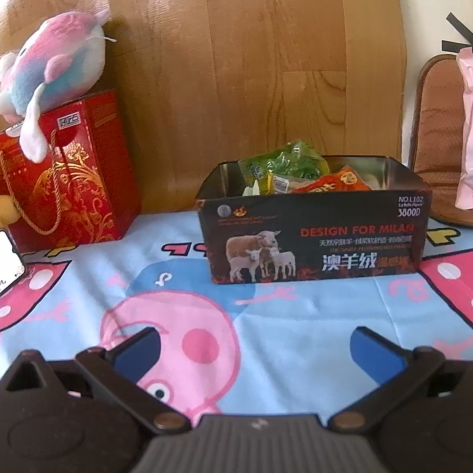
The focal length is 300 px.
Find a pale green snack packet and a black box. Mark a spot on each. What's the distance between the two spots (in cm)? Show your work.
Pale green snack packet: at (297, 160), depth ≈ 30.5 cm
Black box: at (338, 234), depth ≈ 24.3 cm
Gap in the image plane ≈ 8.7 cm
Depth gap = 30.5 − 24.3 = 6.2 cm
Distance = √(gap in the image plane² + depth gap²) = √(8.7² + 6.2²) = 10.7 cm
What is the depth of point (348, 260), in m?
0.26
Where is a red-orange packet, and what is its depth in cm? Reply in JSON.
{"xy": [343, 181], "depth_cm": 29.0}
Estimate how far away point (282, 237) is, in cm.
24.8
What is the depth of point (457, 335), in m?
0.19
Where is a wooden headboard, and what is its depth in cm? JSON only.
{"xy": [219, 70], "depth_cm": 35.0}
